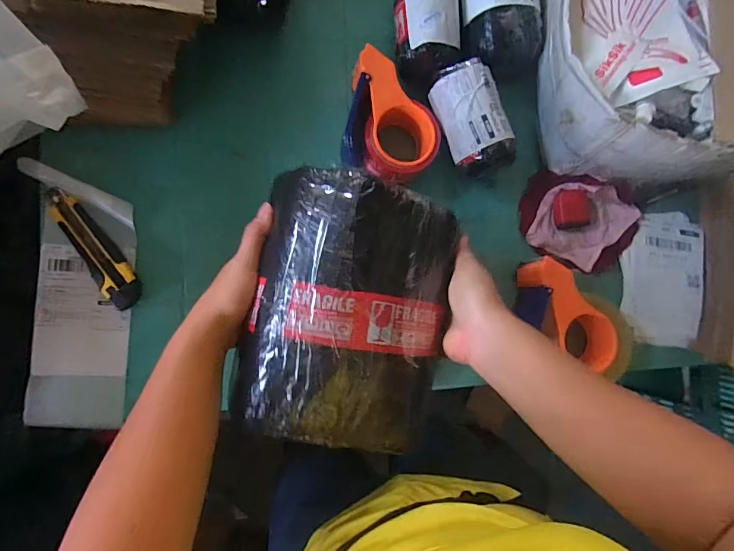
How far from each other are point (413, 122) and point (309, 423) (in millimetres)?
377

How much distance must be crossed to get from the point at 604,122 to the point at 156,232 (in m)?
0.534

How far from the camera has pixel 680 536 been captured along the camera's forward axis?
277 millimetres

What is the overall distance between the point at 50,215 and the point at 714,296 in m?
0.840

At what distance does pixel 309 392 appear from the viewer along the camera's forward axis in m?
0.332

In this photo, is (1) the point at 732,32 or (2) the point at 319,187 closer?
(2) the point at 319,187

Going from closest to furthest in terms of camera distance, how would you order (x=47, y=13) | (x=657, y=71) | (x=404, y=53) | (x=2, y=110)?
1. (x=2, y=110)
2. (x=47, y=13)
3. (x=657, y=71)
4. (x=404, y=53)

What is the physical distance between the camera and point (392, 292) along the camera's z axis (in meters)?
0.349

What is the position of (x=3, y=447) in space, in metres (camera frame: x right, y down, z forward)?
(-0.547, 0.259, 0.629)

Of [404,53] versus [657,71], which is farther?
[404,53]

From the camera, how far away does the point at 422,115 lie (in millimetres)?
521

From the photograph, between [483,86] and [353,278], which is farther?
[483,86]

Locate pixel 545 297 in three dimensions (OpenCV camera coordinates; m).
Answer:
(0.221, 0.027, 0.518)

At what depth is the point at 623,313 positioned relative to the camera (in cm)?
57.4

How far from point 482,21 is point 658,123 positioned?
0.242m

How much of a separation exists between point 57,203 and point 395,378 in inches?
17.21

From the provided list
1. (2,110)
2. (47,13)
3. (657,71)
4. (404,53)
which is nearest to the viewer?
(2,110)

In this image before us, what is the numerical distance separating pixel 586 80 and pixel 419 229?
277mm

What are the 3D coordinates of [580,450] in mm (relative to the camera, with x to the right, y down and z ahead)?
(160, 131, 313)

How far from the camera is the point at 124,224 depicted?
1.628 feet

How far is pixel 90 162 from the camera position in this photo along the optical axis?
1.610ft

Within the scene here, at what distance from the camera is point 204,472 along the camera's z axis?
1.051ft

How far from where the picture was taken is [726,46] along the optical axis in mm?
549
